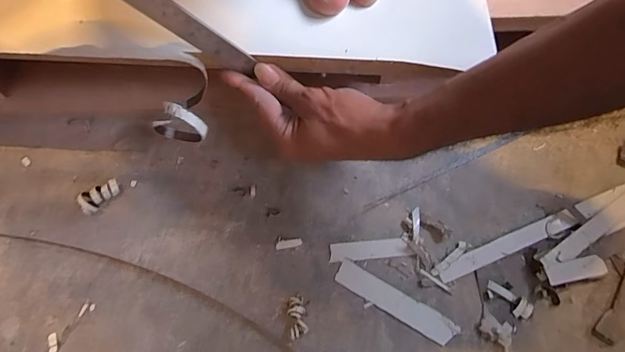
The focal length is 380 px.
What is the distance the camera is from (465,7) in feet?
1.175

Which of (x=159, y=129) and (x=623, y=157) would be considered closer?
(x=159, y=129)

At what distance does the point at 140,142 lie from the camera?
0.455 meters

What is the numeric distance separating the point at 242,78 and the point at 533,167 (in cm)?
34.9

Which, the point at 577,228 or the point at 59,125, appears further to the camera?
the point at 59,125

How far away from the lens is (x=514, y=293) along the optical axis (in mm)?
379

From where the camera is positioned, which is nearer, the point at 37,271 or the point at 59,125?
the point at 37,271

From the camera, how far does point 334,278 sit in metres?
0.389

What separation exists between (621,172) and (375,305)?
33.0 cm

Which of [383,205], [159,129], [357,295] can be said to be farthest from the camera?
[383,205]

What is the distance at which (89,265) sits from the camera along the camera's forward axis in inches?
15.51

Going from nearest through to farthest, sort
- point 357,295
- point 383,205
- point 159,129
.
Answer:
point 159,129 < point 357,295 < point 383,205

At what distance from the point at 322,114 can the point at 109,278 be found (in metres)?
0.277

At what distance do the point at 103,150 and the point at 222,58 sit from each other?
0.218 m

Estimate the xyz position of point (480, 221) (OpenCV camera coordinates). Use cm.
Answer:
(18.5, 5.0, 41.5)

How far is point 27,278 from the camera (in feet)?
1.269

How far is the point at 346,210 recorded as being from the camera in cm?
42.0

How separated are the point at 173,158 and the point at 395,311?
0.299m

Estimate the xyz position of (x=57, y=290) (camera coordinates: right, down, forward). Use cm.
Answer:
(-25.7, 11.6, 38.2)

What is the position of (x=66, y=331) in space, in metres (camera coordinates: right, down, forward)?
(-0.239, 0.151, 0.367)

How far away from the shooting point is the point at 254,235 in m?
0.408

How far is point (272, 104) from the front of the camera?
33.6 cm

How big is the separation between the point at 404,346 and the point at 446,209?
15.0 cm
